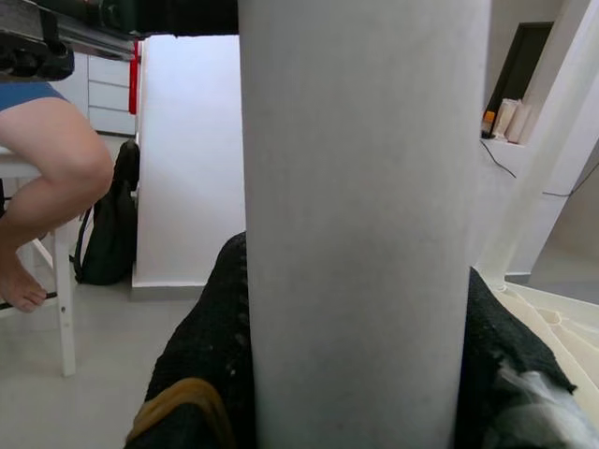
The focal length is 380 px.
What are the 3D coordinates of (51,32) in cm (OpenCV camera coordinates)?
(-6.4, -4.8, 9.6)

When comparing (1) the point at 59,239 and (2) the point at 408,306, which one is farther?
(1) the point at 59,239

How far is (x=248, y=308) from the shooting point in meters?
0.064

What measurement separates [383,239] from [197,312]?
0.110ft

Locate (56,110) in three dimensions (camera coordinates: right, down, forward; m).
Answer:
(-0.527, -0.237, 0.808)

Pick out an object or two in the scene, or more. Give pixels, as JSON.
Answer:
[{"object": "black bag", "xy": [108, 235]}]

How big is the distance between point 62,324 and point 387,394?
4.075 feet

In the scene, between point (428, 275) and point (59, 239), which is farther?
point (59, 239)

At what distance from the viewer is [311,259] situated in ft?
0.178

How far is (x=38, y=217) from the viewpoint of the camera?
86.2cm

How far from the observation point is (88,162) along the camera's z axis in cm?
82.2

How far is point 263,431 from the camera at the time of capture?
6.0 centimetres

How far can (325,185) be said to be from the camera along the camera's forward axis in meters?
0.053

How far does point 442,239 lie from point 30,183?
1021 mm

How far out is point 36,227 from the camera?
882 mm

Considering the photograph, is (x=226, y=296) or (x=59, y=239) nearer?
(x=226, y=296)

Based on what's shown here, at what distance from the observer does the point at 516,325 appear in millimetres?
61
